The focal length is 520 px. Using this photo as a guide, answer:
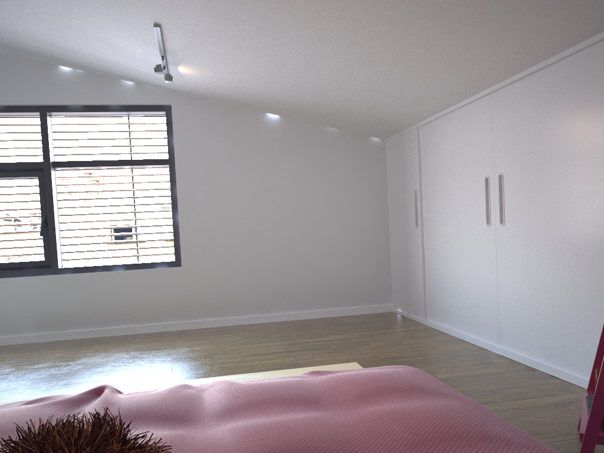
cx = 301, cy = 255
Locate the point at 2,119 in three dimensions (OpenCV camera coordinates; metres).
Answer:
(-2.73, -1.24, 4.76)

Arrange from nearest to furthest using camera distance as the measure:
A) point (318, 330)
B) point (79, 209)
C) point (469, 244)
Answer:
point (469, 244) → point (318, 330) → point (79, 209)

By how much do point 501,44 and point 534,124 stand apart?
53 centimetres

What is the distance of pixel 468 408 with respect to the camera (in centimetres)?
129

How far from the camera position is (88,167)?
491 cm

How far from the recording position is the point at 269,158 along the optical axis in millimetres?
5084

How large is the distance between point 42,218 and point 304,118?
2.61m

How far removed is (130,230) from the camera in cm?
502

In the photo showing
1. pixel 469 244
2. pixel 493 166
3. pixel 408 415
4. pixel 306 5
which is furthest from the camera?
pixel 469 244

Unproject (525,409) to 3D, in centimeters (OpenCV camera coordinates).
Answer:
(106, 73, 248)

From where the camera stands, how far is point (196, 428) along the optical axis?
1.24 m

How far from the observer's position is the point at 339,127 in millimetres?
5133

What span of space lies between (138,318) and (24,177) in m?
1.66

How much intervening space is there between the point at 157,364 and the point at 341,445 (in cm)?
289

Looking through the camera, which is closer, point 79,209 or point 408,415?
point 408,415

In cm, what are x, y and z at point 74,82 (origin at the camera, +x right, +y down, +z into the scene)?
(-205, -156, 470)

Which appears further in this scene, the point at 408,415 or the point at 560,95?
the point at 560,95

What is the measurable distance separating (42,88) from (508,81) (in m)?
3.88

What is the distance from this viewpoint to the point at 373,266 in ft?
17.5

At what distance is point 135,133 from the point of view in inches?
196

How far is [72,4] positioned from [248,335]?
278 centimetres

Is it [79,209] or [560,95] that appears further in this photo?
[79,209]

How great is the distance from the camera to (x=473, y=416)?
48.0 inches
